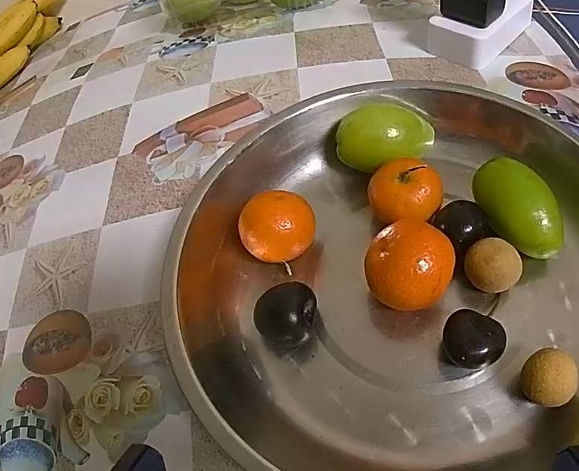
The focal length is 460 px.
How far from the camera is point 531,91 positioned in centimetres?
28.1

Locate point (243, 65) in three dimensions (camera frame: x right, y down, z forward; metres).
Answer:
(-0.039, -0.136, 0.344)

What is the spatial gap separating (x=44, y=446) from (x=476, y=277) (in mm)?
230

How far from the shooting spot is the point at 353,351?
7.67 inches

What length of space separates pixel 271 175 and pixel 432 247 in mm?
103

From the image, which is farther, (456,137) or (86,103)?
(86,103)

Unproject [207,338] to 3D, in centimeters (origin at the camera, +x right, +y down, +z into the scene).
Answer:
(-3.6, 4.4, 19.3)

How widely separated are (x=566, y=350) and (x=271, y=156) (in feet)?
0.59

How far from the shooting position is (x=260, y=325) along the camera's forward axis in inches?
7.71

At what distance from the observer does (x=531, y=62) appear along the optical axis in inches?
11.92

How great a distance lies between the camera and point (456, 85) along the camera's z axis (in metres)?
0.24

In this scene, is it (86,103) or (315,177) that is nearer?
(315,177)

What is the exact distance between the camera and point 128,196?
0.28m

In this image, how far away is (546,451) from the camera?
5.69 inches

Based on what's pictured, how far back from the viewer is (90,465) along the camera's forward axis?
7.28 inches

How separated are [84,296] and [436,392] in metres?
0.20

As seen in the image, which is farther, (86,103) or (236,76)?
(86,103)

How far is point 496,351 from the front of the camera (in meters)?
0.17

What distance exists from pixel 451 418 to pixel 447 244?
73 mm

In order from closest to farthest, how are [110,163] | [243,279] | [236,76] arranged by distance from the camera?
1. [243,279]
2. [110,163]
3. [236,76]

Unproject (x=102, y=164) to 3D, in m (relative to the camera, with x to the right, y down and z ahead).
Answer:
(-0.134, -0.055, 0.307)

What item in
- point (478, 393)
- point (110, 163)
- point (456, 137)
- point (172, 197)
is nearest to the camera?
point (478, 393)

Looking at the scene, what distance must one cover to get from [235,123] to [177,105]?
58 mm
